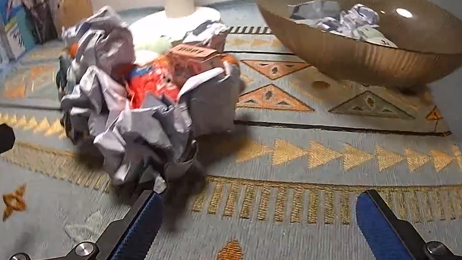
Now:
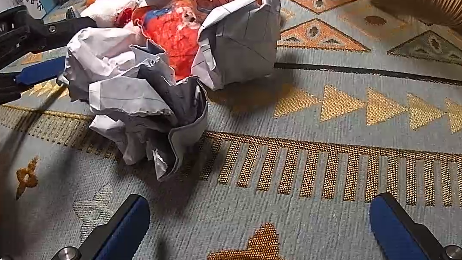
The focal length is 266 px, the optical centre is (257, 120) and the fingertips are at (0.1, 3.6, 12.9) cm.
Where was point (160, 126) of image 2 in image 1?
[160, 159]
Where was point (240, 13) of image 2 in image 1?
[210, 82]
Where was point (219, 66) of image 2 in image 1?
[193, 122]
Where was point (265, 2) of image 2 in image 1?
[229, 74]
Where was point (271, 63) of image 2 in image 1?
[231, 121]
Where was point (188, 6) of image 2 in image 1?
[165, 68]
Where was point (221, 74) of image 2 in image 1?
[195, 129]
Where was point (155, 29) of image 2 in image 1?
[138, 86]
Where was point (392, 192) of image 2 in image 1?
[329, 215]
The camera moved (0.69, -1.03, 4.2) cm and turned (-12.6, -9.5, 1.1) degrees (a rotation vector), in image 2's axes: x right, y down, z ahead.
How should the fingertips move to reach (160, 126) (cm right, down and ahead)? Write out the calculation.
Match in image 1: (160, 159)
Lens distortion: too large to triangulate
Depth: about 12.4 cm
Right of the camera: about -4.8 cm
Down from the camera: about 0.3 cm
Offset = (right, down, depth) - fingertips = (-4.8, 0.3, 12.4) - (0.1, 3.6, 12.9) = (-4.9, -3.3, -0.5) cm
Between the fingers? no
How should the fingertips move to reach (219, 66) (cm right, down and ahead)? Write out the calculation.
Match in image 1: (193, 122)
Lens distortion: small
Without the rotation = (193, 122) rotated by (12.6, 9.5, -1.1) degrees = (237, 64)
Shift in x = 237 - 219 = 18 px
Pixels from centre = 237 - 257 = -20 px
Depth = (focal length * move right - pixels from centre * move ahead) / shift = (266 * 0.69 - (-20) * 4.2) / 18 = (183.54 - (-84)) / 18 = 267.54 / 18 = 14.9 cm
Right of the camera = (x - centre x) * depth / focal length = (219 - 257) * 14.9 / 266 = -2.1 cm
Down from the camera = (y - centre y) * depth / focal length = (66 - 120) * 14.9 / 266 = -3.0 cm
Offset = (right, down, depth) - fingertips = (-2.1, -3.0, 14.9) - (0.1, 3.6, 12.9) = (-2.2, -6.6, 2.0) cm
Between the fingers? no
